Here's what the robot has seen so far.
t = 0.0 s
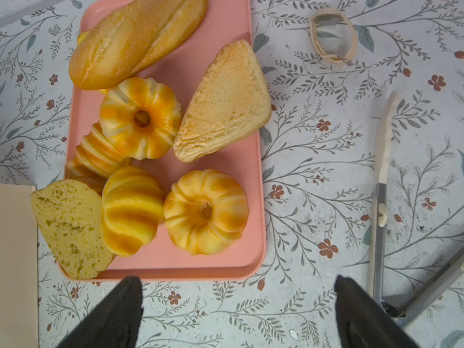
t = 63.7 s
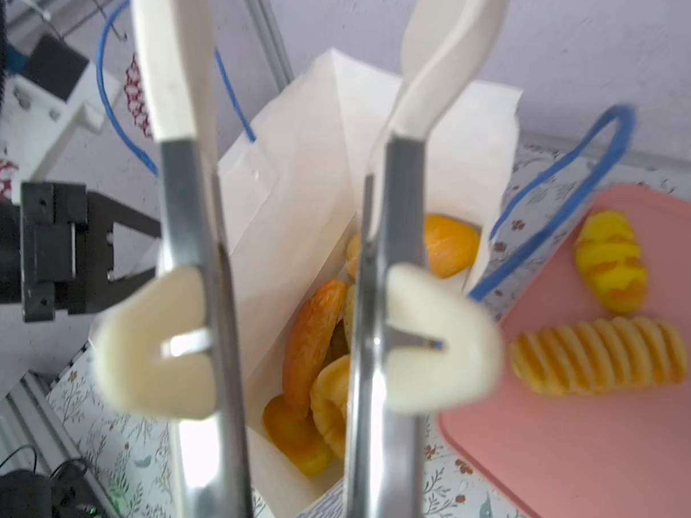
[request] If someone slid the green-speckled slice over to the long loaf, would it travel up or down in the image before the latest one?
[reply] up
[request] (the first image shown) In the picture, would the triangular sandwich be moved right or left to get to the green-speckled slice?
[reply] left
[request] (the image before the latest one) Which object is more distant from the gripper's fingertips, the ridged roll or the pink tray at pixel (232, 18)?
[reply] the pink tray
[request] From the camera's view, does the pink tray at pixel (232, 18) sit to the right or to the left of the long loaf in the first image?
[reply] right
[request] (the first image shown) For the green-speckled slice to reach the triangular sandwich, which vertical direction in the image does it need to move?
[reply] up
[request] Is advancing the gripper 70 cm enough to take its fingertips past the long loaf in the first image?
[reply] yes
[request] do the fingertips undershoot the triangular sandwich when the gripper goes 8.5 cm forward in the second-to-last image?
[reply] yes
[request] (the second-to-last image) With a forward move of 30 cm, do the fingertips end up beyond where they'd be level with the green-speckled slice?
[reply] yes
